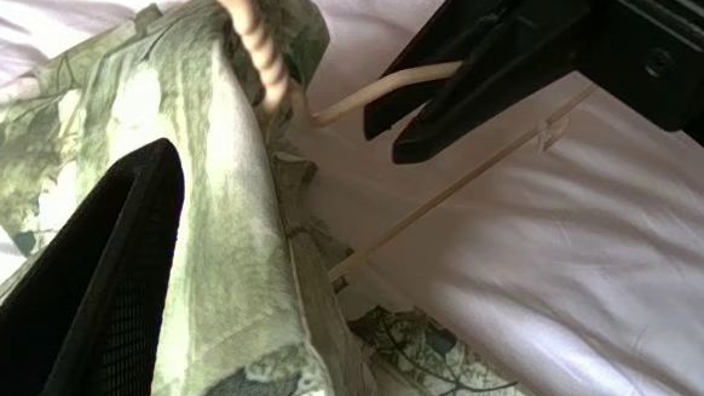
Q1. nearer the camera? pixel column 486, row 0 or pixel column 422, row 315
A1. pixel column 486, row 0

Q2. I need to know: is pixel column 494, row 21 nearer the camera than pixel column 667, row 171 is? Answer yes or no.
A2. yes

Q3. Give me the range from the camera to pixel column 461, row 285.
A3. ~46.6 centimetres

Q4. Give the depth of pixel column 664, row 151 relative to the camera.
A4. ~53.9 centimetres

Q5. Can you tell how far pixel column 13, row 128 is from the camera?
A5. ~42.9 centimetres

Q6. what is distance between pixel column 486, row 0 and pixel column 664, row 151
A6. ~32.9 centimetres

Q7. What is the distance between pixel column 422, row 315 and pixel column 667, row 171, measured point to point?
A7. ~21.3 centimetres

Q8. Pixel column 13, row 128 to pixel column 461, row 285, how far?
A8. ~26.5 centimetres

